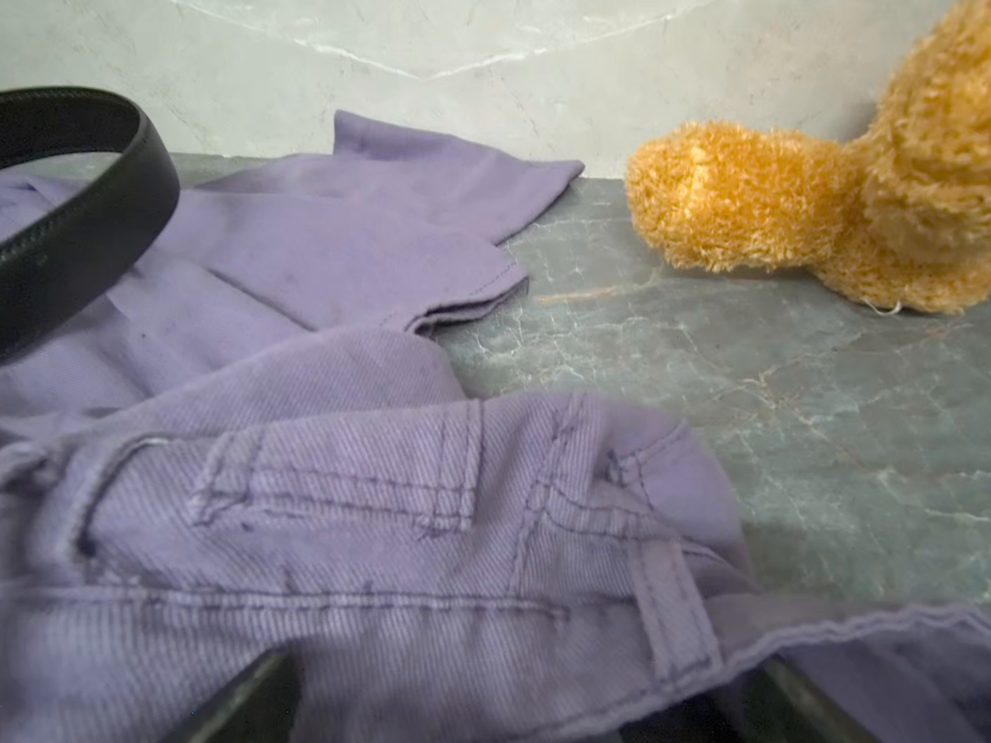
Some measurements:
(1) What forward distance along the gripper's pointing direction separates the fingertips from the purple waistband located at column 391, row 610?
Solution: 0.007 m or so.
(2) Sideways, where's the purple waistband located at column 391, row 610 compared to the fingertips?
Solution: Approximately 0.030 m left.
(3) Up or down, and how much, to bring the fingers in line with the purple waistband located at column 391, row 610 in the wrist camera picture?
Solution: Moving 0.008 m up aligns it.
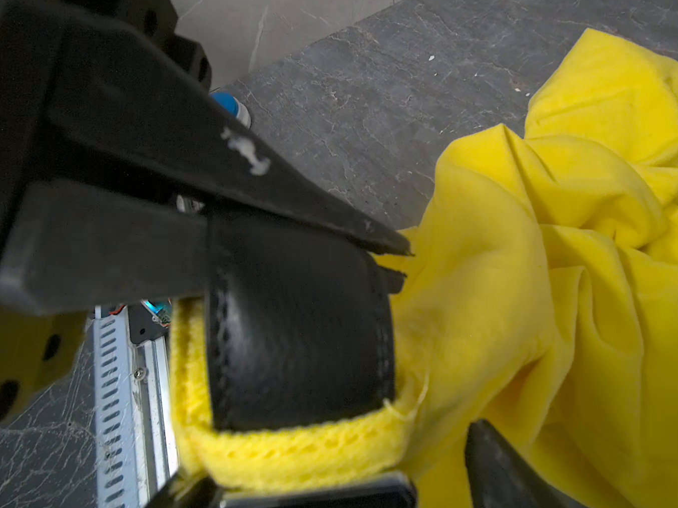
(4) What forward distance along the gripper's pointing direction separates the fingertips from the slotted rail located at column 124, row 410?
Solution: 0.165 m or so.
(5) Sideways, where's the yellow trousers located at column 598, row 304 compared to the fingertips?
Solution: Approximately 0.166 m right.
